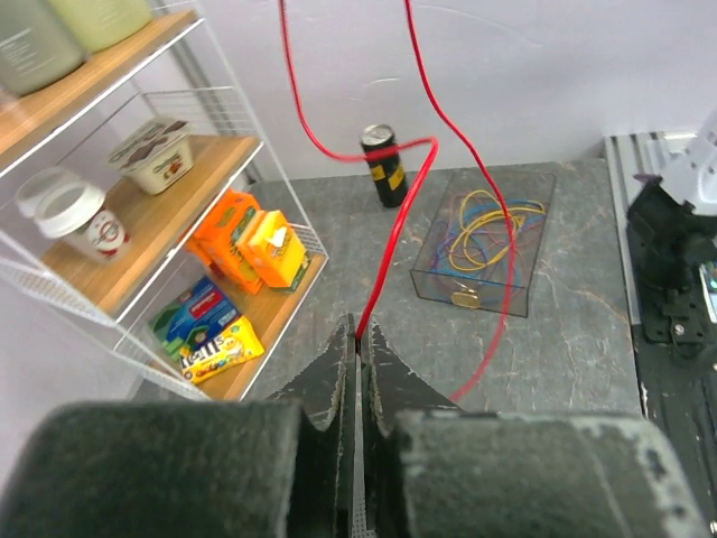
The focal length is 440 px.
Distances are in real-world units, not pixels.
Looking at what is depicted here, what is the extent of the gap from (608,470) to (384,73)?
0.82 meters

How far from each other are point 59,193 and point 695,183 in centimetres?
65.9

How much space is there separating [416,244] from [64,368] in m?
0.56

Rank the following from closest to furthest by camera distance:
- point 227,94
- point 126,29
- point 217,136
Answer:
point 126,29, point 217,136, point 227,94

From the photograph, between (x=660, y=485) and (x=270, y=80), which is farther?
(x=270, y=80)

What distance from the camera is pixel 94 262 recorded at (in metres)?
0.51

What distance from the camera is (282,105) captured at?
33.99 inches

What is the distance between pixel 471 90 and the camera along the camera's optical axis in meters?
0.75

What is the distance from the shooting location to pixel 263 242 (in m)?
0.64

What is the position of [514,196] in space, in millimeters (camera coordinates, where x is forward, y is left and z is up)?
(737, -251, 123)

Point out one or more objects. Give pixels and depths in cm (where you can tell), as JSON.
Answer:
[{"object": "red cable", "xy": [387, 258]}, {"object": "black can", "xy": [384, 165], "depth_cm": 71.9}]

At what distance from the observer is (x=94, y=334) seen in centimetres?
66.1

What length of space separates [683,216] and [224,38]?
2.481ft

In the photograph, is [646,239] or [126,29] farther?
[646,239]

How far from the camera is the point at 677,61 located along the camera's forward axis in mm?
650

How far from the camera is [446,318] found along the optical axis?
24.55 inches

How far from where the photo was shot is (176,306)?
0.68 metres

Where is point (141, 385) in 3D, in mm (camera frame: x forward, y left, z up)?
(701, 360, -185)
